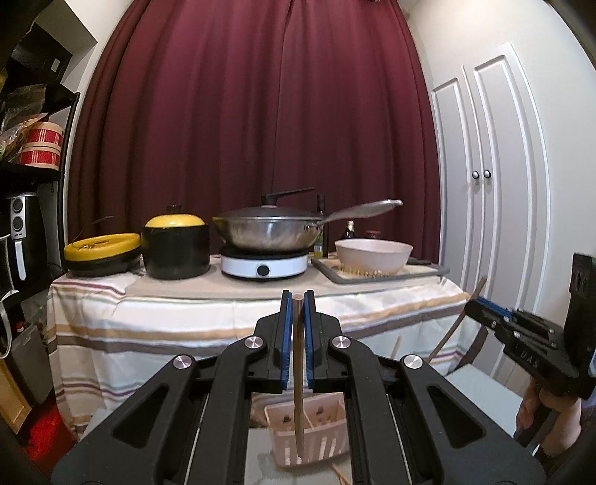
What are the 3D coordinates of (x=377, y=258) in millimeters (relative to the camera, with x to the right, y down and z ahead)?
(202, 44, 565)

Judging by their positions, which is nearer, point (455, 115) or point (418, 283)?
point (418, 283)

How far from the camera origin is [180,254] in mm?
566

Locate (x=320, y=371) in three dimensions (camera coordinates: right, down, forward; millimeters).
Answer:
(7, 43, 67)

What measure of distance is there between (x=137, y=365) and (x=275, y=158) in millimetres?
880

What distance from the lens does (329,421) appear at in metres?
0.323

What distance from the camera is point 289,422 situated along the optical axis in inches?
11.48

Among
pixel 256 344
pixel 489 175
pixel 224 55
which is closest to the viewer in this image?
pixel 256 344

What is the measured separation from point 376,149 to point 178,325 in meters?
1.050

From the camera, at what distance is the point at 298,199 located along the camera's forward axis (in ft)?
3.096

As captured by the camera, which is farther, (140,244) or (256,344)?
(140,244)

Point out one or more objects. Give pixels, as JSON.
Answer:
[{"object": "chopstick", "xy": [297, 373]}]

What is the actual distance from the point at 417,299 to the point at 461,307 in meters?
0.177

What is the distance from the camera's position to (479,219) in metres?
0.796

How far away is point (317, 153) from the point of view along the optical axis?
3.120 ft

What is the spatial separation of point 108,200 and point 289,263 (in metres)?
0.873

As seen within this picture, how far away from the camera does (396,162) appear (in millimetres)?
998

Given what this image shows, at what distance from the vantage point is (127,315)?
395 millimetres
